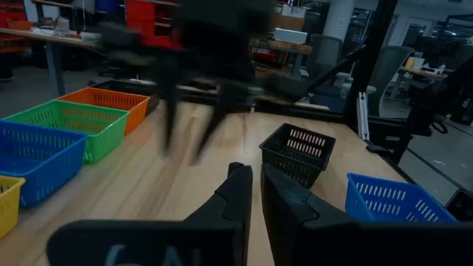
Prompt: How far from the tips of my gripper is the blue basket seen at (41, 151)? (in meters) Digits only.
Response: 0.42

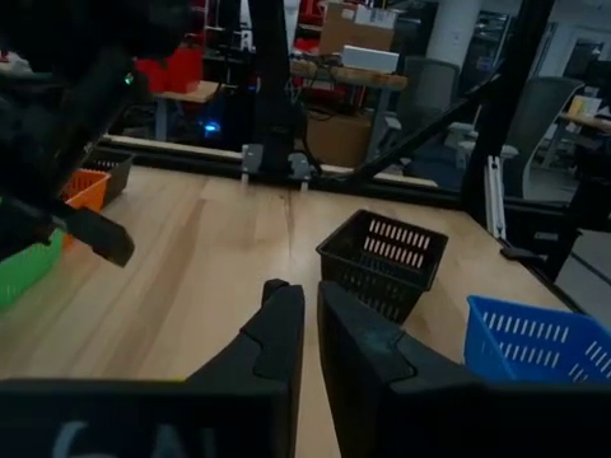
Prompt: How far from the tips of my gripper is the blue basket seen at (532, 344)? (in meters) Digits only.
Response: 0.35

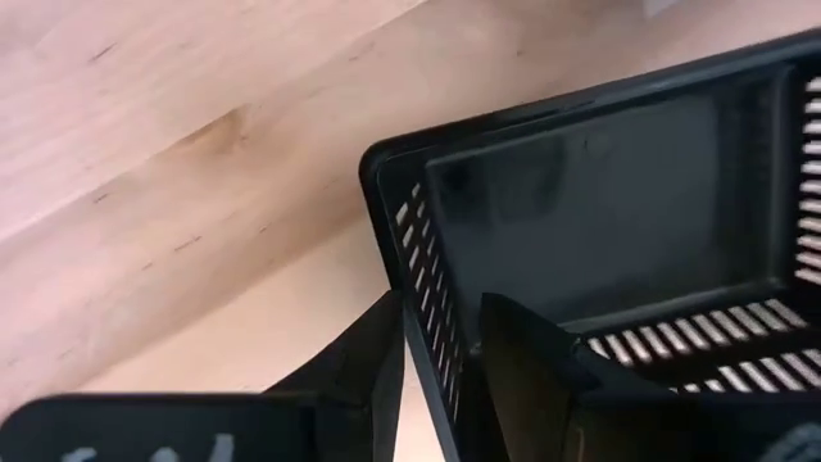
Prompt: How far from the tips of my gripper is the black basket seen at (611, 203)? (in meters) Digits only.
Response: 0.10

